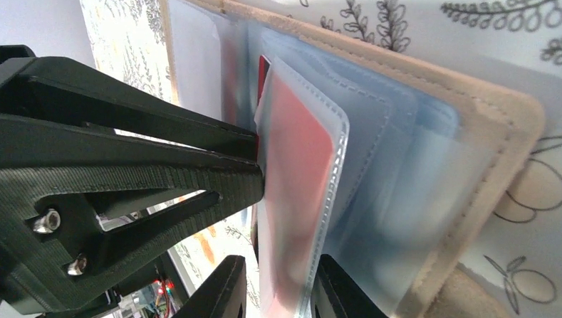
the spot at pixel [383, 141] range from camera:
7.1 centimeters
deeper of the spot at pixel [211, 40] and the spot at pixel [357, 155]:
the spot at pixel [211, 40]
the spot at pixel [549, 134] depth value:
5.0 centimeters
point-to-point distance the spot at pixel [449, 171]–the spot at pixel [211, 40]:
9.7 centimeters
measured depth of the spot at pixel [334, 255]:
9.4 centimeters
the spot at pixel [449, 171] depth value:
6.3 centimeters
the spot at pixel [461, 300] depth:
7.1 centimeters
